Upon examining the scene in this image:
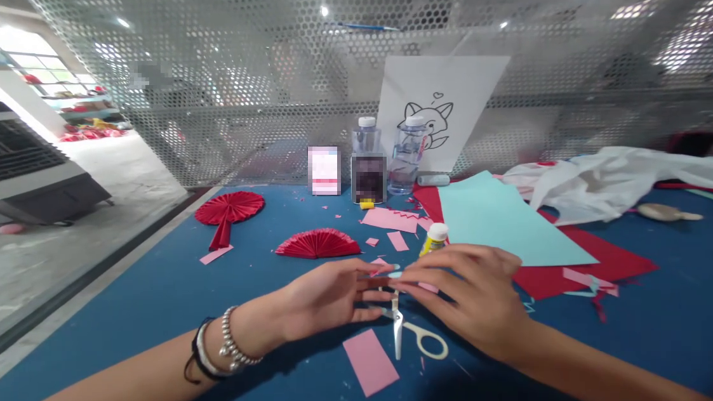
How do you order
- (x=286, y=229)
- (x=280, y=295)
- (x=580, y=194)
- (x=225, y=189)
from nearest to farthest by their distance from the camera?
(x=280, y=295) → (x=286, y=229) → (x=580, y=194) → (x=225, y=189)

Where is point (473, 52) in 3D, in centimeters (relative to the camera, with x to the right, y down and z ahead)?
(19.9, -33.6, 34.2)

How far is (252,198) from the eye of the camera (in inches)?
18.70

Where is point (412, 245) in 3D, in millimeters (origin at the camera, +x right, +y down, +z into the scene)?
(98, 105, 371)

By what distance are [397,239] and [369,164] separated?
0.695ft

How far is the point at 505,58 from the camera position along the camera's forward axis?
0.35m

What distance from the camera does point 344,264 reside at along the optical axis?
203 mm

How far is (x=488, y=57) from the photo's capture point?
347 millimetres

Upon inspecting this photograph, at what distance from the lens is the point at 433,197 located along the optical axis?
19.60 inches

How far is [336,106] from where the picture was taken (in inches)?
16.31

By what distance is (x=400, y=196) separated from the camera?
1.680 feet

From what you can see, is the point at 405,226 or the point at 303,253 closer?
the point at 303,253

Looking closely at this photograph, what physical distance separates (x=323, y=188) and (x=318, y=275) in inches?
14.48

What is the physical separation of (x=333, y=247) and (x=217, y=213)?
285 millimetres

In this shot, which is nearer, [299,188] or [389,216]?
[389,216]

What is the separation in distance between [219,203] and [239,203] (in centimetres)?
4.9

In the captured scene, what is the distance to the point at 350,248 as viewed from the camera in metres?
0.35

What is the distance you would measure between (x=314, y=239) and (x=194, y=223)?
289 mm

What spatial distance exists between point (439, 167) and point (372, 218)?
0.876ft

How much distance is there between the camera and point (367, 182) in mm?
437

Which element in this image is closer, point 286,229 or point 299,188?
point 286,229

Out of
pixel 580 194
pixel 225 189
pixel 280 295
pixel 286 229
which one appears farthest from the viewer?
pixel 225 189

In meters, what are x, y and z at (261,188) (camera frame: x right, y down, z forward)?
(-0.275, -0.047, 0.550)
